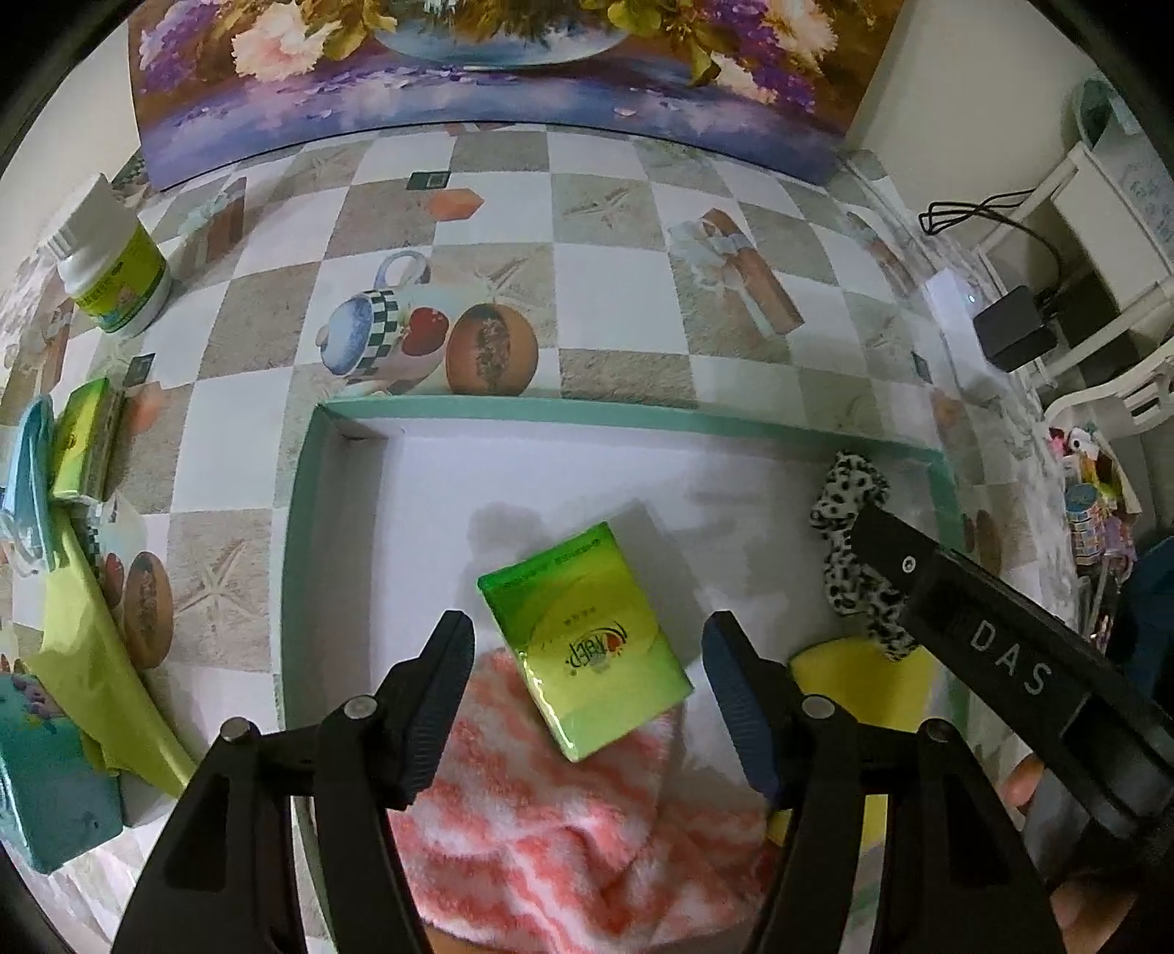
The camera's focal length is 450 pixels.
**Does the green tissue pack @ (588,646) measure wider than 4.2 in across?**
nope

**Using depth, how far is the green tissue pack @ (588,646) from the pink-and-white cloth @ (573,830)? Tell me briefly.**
I'd say 2.4 in.

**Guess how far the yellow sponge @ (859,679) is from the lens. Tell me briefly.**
Approximately 5.7 in.

